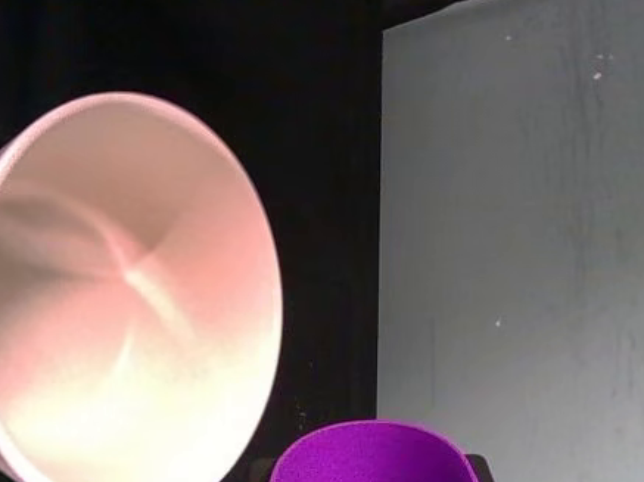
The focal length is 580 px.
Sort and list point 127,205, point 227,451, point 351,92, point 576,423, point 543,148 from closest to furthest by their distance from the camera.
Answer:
point 227,451 < point 127,205 < point 351,92 < point 576,423 < point 543,148

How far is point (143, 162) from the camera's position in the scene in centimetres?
22.0

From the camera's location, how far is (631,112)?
0.722 meters

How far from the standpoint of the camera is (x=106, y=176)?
0.223 m

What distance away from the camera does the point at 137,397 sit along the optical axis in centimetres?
23.9

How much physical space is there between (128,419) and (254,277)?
7.6 cm

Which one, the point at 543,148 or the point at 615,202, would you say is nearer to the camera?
the point at 615,202

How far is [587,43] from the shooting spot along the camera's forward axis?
0.768 meters

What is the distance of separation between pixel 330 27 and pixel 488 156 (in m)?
0.392

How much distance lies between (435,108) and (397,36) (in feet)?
0.483

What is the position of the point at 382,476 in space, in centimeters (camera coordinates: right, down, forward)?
(1.7, 6.6, 16.0)

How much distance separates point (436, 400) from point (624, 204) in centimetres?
34.0

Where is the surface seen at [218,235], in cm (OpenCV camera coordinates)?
(-4.3, -0.2, 24.5)

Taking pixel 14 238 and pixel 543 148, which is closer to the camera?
pixel 14 238

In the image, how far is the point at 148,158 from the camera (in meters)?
0.217

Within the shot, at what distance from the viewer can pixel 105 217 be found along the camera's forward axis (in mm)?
244

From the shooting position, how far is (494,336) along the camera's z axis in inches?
29.25

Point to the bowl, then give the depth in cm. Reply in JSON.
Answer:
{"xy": [96, 311], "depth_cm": 24.9}
